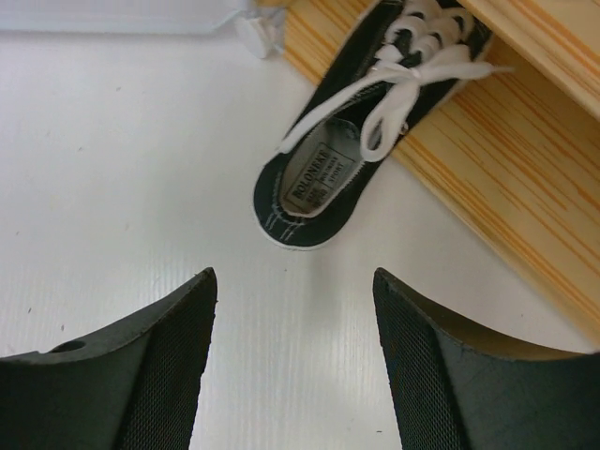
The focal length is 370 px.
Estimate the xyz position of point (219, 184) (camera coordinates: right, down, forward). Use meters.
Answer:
(-0.061, -0.032, 0.284)

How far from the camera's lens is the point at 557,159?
270 millimetres

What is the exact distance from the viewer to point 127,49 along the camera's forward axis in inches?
11.74

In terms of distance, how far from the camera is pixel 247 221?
28.0 cm

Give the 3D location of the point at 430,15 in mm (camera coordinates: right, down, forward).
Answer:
(80, -128, 220)

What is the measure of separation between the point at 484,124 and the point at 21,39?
377mm

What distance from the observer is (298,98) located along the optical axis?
29.3cm

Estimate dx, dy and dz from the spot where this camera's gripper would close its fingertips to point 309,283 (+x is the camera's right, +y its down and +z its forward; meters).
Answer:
(0.011, 0.022, 0.125)

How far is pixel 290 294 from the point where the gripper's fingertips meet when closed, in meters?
0.13

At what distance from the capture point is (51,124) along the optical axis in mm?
289

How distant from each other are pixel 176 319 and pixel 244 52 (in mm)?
261

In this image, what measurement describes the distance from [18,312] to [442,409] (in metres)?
0.31

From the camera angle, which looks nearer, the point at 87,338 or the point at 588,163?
the point at 87,338

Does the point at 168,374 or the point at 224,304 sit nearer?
the point at 168,374

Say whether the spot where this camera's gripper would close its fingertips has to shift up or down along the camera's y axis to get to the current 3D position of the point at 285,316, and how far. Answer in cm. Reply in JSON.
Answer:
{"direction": "down", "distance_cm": 4.6}

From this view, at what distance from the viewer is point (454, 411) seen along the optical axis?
0.239 ft

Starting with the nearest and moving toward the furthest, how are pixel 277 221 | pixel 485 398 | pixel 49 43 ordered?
pixel 485 398
pixel 277 221
pixel 49 43

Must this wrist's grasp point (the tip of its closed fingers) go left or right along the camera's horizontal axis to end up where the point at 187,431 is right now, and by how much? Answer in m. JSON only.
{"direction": "left", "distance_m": 0.031}

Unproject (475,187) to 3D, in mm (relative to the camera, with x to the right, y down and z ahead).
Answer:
(130, -29, 268)

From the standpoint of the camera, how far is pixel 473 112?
0.28 m

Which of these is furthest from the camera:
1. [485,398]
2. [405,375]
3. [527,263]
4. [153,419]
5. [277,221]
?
[527,263]

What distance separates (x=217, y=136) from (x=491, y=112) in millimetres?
211

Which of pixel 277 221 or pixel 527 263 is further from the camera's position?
pixel 527 263

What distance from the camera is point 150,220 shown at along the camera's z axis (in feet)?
0.92

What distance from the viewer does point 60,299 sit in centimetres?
27.1

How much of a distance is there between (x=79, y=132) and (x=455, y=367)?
315 mm

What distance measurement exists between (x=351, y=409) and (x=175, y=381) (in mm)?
201
